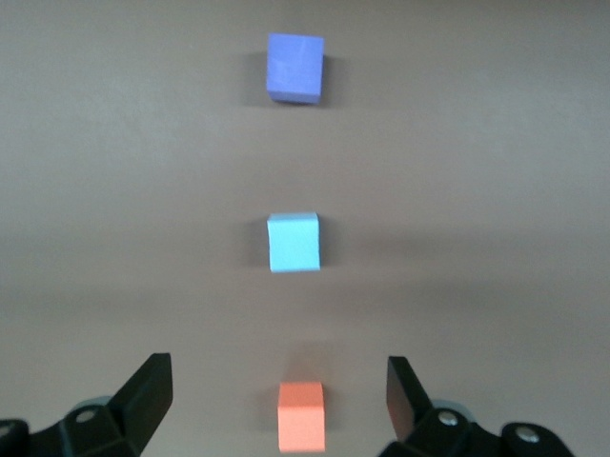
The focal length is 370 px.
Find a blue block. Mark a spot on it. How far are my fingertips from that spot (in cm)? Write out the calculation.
Where the fingertips would meet: at (283, 364), depth ≈ 16.4 cm
Blue block: at (295, 56), depth ≈ 40.1 cm
Ahead = object depth − fingertip depth = 40.1 − 16.4 = 23.7 cm
Right of the fingertips ≈ -0.2 cm
Down from the fingertips ≈ -24.9 cm
Distance = √(ahead² + right² + down²) = √(23.7² + (-0.2)² + (-24.9)²) = 34.4 cm
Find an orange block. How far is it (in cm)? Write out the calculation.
Position in the image: (301, 432)
Edges: (278, 417), (324, 417)
Size in the image = 324 − 278 = 46 px
Real size ≈ 6.0 cm
Depth = focal length × real size ÷ size in the image = 370 × 6.0 ÷ 46 = 48.3 cm
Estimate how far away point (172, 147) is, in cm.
47.2
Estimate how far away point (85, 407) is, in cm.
10.8
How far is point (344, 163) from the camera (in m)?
0.481
